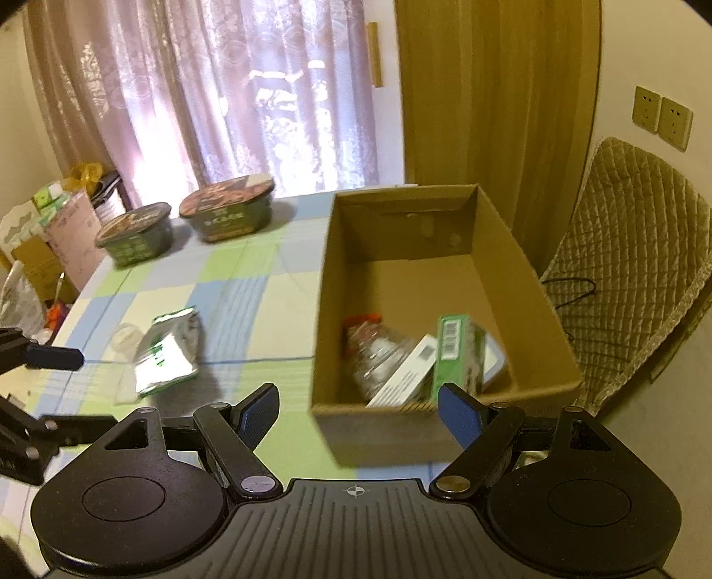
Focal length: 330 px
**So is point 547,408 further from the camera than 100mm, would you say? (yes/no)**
yes

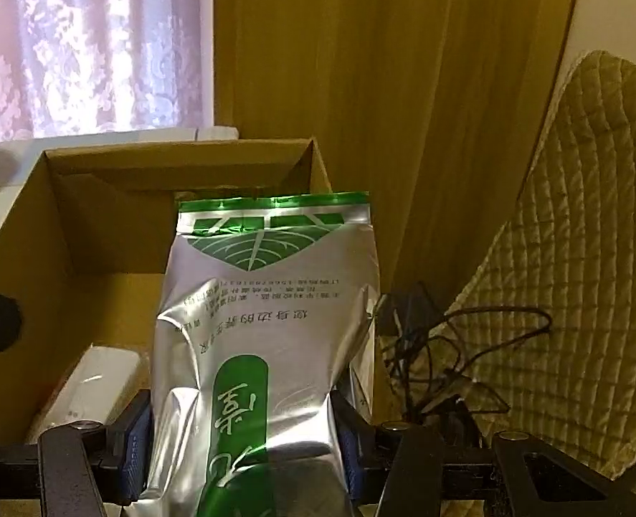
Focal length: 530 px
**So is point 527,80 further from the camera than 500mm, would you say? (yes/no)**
yes

